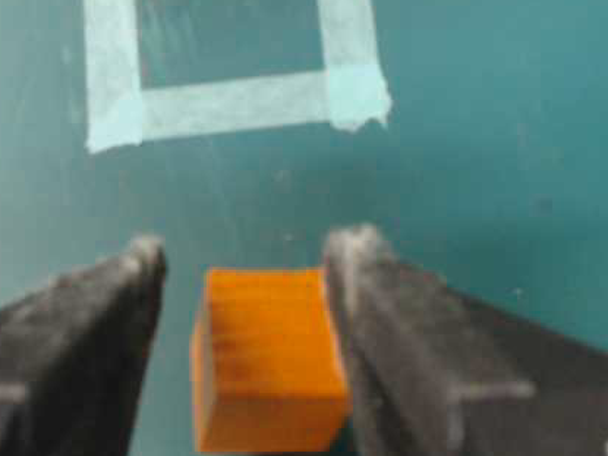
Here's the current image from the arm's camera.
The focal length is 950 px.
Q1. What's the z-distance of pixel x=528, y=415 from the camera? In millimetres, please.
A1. The depth is 85 mm.

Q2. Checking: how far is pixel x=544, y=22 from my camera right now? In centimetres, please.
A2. Pixel x=544, y=22 sits about 18.6 cm away.

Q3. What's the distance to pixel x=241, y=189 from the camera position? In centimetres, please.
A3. It's about 18.0 cm away.

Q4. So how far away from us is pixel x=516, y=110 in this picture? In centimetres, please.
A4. That's 18.2 cm.

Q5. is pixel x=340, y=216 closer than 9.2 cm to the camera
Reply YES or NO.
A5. NO

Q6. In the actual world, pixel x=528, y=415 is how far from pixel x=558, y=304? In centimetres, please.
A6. Estimated: 9.3 cm.

